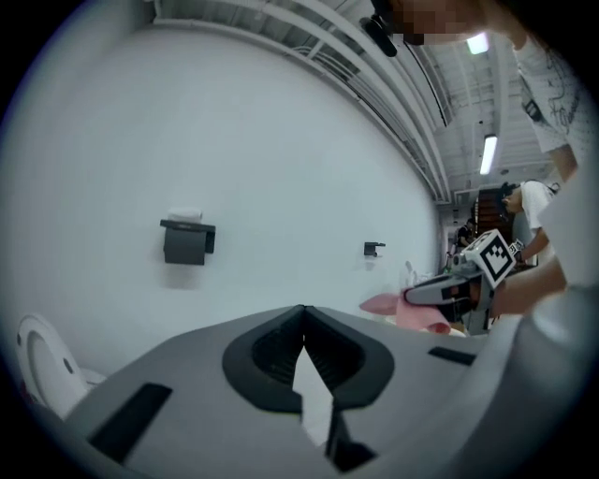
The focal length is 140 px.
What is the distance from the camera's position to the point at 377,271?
1.125 meters

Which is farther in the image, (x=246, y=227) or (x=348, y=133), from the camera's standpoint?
(x=348, y=133)

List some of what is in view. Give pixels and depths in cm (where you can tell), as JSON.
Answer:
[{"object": "cloth", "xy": [399, 304]}, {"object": "paper holder", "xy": [188, 241], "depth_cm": 37.1}]

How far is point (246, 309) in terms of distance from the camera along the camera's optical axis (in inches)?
21.48

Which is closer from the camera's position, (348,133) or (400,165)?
(348,133)

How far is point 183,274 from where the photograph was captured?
0.427m

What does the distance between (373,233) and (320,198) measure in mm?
610

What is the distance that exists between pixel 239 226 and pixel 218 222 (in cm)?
8.3

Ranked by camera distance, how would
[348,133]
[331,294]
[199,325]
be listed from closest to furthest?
1. [199,325]
2. [331,294]
3. [348,133]

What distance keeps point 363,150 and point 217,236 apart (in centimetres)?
130.6

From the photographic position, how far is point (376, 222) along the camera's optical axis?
1.127m

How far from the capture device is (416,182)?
204.5 cm

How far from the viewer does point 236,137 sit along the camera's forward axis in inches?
20.76

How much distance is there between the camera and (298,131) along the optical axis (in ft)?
2.325

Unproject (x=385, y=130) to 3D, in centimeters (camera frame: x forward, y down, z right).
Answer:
(137.4, -136.3, 105.3)

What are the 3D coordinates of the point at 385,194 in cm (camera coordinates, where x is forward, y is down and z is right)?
(125.1, -43.7, 82.7)

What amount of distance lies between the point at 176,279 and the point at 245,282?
0.271m

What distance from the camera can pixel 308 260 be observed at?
727 mm
